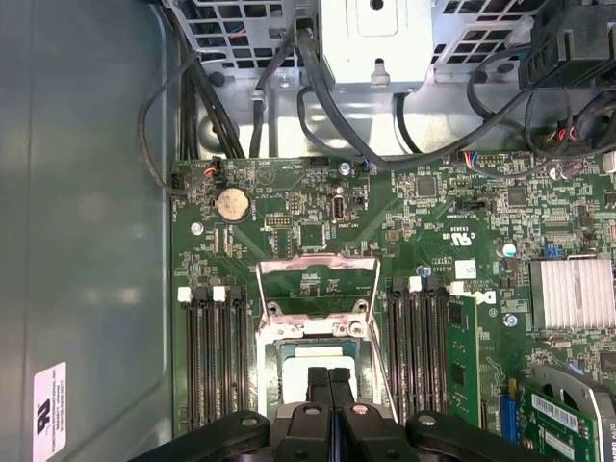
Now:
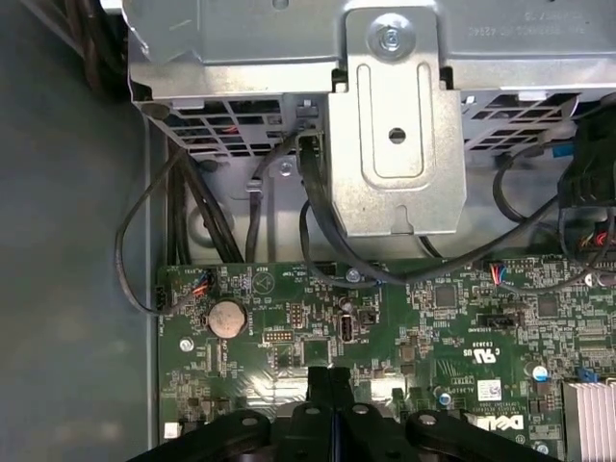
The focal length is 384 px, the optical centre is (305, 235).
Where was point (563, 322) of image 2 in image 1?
[530, 210]
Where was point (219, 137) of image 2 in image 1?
[228, 36]
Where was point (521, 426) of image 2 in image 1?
[493, 301]
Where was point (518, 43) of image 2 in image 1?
out of view
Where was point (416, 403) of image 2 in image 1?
[400, 281]
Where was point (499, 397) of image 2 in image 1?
[474, 276]
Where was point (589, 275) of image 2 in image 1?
[553, 169]
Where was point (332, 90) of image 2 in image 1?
out of view
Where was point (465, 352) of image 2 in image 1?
[444, 236]
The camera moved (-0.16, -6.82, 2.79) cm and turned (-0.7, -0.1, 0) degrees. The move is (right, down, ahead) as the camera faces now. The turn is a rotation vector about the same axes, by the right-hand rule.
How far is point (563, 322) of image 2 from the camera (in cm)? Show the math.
In image 1: (530, 210)
Lens distortion: small
Corrected for the turn = (530, 210) rotated by (0.7, 0.1, 0) degrees = (531, 205)
Disparity in y = 205 - 322 = -117 px
Pixels from centre = 205 - 235 = -30 px
Depth = (focal length × move down - pixels from centre × move ahead) / disparity = (384 × (-6.82) - (-30) × 2.79) / (-117) = (-2618.88 - (-83.7)) / (-117) = -2535.18 / (-117) = 21.7 cm
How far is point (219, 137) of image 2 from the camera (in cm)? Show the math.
In image 1: (228, 36)
Lens distortion: small
Corrected for the turn = (228, 36) rotated by (0.7, 0.1, 0) degrees = (228, 30)
Disparity in y = 30 - 137 = -107 px
Pixels from centre = 30 - 235 = -205 px
Depth = (focal length × move down - pixels from centre × move ahead) / disparity = (384 × (-6.82) - (-205) × 2.79) / (-107) = (-2618.88 - (-571.95)) / (-107) = -2046.93 / (-107) = 19.1 cm
